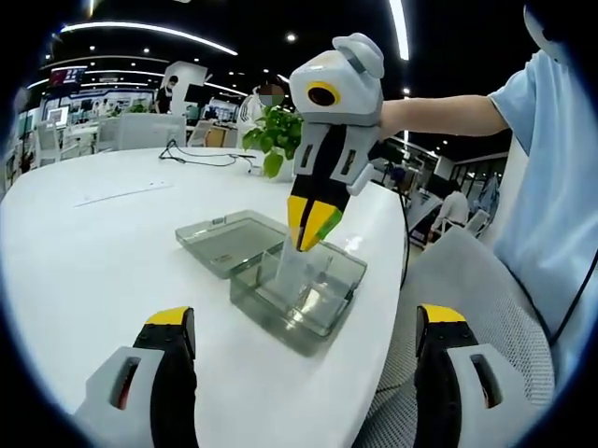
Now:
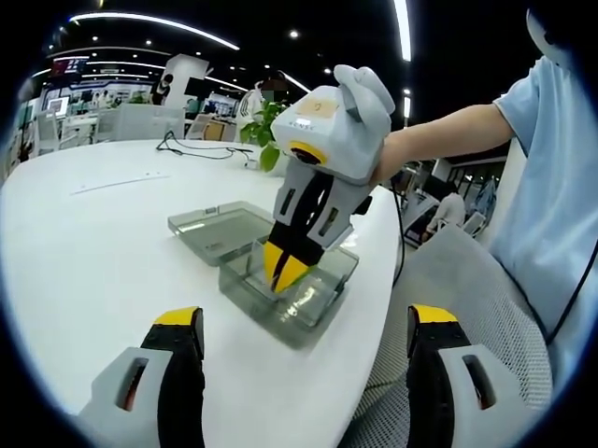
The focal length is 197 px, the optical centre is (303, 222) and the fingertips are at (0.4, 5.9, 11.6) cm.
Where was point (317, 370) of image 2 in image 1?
[328, 376]
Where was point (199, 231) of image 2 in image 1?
[207, 243]
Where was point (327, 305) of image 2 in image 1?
[337, 313]
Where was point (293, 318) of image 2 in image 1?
[300, 325]
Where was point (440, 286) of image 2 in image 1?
[447, 288]
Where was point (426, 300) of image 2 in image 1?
[434, 301]
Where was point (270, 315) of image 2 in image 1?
[280, 323]
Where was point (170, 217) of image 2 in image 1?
[177, 230]
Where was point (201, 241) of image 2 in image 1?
[210, 253]
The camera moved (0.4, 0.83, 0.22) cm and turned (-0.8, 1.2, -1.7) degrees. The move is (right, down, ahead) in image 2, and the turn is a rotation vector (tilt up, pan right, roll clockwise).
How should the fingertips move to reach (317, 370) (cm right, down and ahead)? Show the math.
In image 1: (328, 376)
Lens distortion: too large to triangulate
Depth by eye ≈ 14.7 cm
Right of the camera ≈ 1.3 cm
Down from the camera ≈ 13.9 cm
From the fingertips = (right, down, depth) - fingertips = (1.3, 13.9, 14.7) - (0.4, 5.9, 11.6) = (0.9, 8.0, 3.1) cm
Between the fingers? no
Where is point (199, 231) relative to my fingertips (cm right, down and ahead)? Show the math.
In image 1: (207, 243)
Lens distortion: small
Corrected for the turn = (207, 243) rotated by (0.8, -1.2, 1.7) degrees = (201, 237)
Disparity in y = 237 - 231 = 6 px, too small to triangulate
Depth by eye ≈ 23.6 cm
Right of the camera ≈ -13.9 cm
Down from the camera ≈ 1.2 cm
From the fingertips = (right, down, depth) - fingertips = (-13.9, 1.2, 23.6) - (0.4, 5.9, 11.6) = (-14.3, -4.7, 12.0) cm
Between the fingers? no
